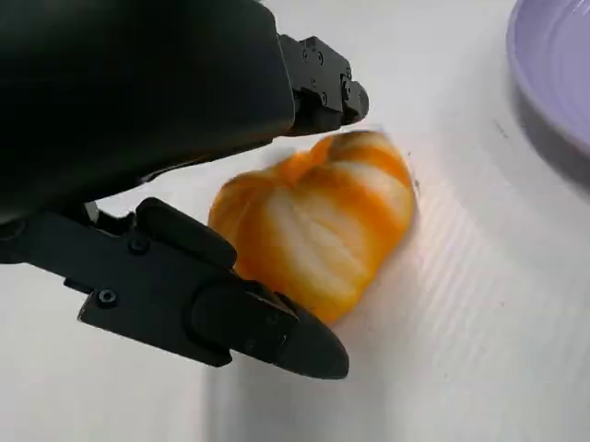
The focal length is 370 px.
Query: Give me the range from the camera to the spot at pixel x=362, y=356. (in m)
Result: 0.149 m from the camera.
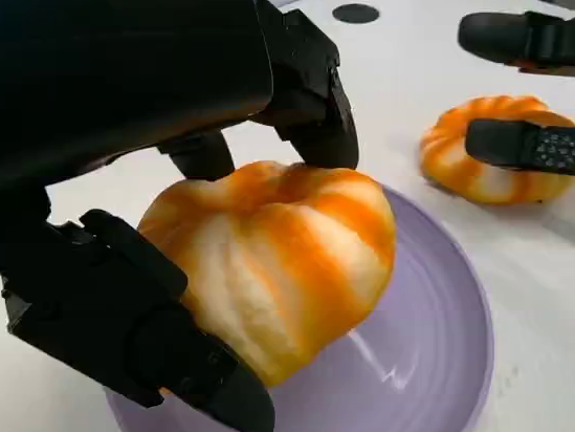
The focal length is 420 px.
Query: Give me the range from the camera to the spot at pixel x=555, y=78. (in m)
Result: 0.374 m from the camera.
